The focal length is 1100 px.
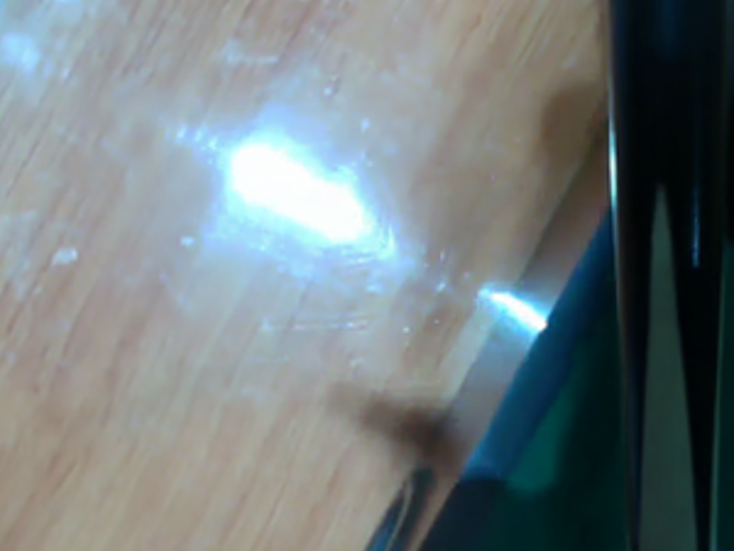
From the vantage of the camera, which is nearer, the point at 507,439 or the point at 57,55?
the point at 507,439

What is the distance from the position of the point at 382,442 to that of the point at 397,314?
0.035 metres

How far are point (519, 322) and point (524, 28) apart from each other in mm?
77

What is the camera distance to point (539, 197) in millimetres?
293

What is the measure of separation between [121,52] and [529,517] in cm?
15.8

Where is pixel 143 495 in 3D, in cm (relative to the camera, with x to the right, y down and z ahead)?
(-6.0, 6.0, 30.5)

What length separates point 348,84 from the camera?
29.2 centimetres

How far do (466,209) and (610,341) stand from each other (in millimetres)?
81

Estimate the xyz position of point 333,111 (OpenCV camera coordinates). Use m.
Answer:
(-0.008, -0.042, 0.293)

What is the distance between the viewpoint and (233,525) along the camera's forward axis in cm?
30.5

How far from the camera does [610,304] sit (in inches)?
8.76

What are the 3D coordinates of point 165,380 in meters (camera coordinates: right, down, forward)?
(-0.054, 0.028, 0.302)

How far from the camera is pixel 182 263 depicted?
0.299 meters

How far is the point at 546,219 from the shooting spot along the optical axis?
29.4cm

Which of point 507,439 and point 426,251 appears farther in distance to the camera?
point 426,251

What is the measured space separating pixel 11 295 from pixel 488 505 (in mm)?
146

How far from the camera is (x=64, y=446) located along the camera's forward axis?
305mm

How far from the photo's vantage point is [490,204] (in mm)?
294

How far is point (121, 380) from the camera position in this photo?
0.993 feet

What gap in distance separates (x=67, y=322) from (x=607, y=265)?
15.1cm

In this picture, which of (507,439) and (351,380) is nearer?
(507,439)
